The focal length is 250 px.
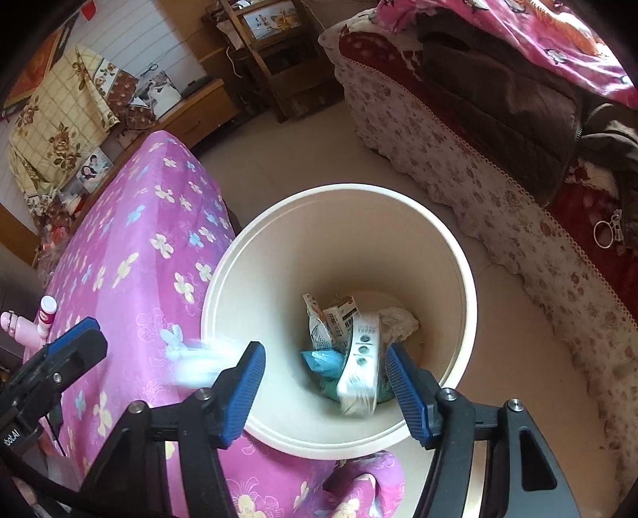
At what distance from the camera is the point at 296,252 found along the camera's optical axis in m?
0.317

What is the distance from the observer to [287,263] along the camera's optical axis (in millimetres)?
323

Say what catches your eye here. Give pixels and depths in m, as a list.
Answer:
- blurred white wrapper (195,363): 0.188 m
- white milk carton (360,366): 0.290 m
- cream round bin (457,255): 0.176 m

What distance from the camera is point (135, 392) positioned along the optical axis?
12.1 cm

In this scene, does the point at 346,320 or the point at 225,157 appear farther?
the point at 225,157

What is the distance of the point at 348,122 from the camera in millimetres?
926

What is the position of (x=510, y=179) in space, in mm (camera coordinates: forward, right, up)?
(253, 270, 147)

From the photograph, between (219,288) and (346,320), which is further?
(346,320)

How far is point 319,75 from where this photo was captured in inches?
35.96

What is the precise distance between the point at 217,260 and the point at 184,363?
9.32 inches

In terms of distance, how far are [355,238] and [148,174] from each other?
1.201 feet

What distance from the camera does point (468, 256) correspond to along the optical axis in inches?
20.55

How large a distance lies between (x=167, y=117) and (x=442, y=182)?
1340 millimetres

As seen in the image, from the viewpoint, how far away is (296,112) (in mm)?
1030

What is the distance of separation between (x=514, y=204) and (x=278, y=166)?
86.7 centimetres

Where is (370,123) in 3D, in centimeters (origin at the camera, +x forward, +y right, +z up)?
(61.2, 13.9, 47.0)

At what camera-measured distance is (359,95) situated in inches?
21.08

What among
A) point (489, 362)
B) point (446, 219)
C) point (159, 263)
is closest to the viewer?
point (159, 263)
